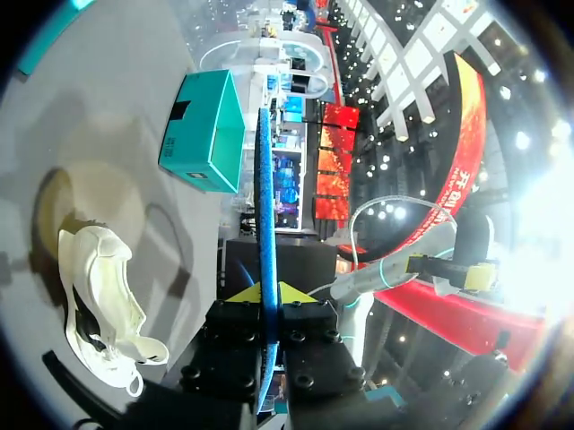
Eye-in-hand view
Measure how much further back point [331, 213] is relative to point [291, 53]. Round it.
2.7 metres

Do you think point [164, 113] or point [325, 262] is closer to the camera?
point [164, 113]

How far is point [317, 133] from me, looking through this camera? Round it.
7.2 metres

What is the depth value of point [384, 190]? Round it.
5.8 metres

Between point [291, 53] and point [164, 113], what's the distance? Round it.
6.7 metres

